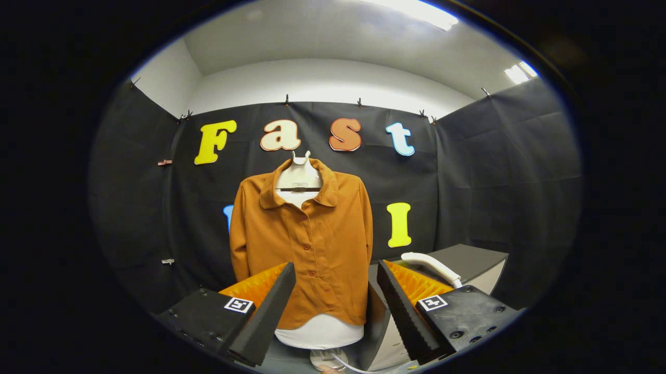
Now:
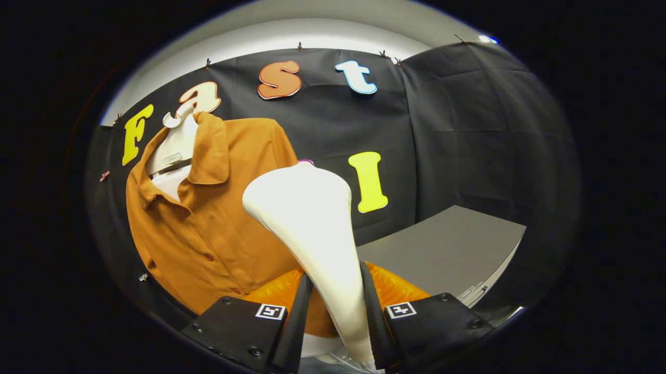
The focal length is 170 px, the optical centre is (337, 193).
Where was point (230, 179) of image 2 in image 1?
[337, 205]
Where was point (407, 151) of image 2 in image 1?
[431, 203]
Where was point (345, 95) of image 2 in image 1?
[390, 155]
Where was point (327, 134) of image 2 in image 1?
[375, 185]
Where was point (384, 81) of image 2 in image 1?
[420, 142]
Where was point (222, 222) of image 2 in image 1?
[325, 227]
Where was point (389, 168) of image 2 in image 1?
[415, 216]
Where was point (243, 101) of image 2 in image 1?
[317, 146]
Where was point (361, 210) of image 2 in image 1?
[390, 245]
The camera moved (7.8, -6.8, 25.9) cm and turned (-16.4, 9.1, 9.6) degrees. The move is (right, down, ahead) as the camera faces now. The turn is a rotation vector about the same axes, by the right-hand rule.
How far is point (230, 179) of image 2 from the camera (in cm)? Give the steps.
Same point in image 1: (337, 205)
Lens distortion: too large to triangulate
Depth ≈ 22.6 cm
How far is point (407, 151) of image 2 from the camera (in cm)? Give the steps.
Same point in image 1: (431, 203)
Lens distortion: too large to triangulate
Depth ≈ 87.7 cm
